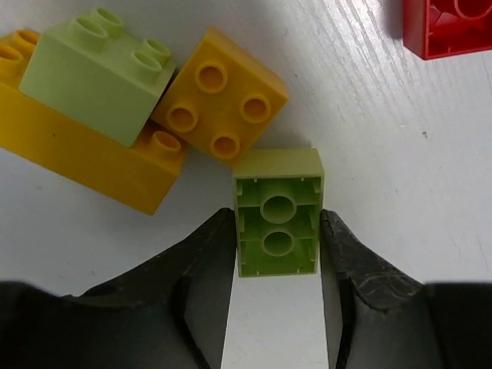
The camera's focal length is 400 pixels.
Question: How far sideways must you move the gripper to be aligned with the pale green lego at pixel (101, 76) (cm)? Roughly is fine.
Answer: Roughly 4 cm left.

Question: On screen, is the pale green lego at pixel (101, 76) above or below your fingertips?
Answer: The pale green lego at pixel (101, 76) appears above the fingertips in the 2D image.

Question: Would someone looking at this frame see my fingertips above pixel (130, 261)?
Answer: Yes.

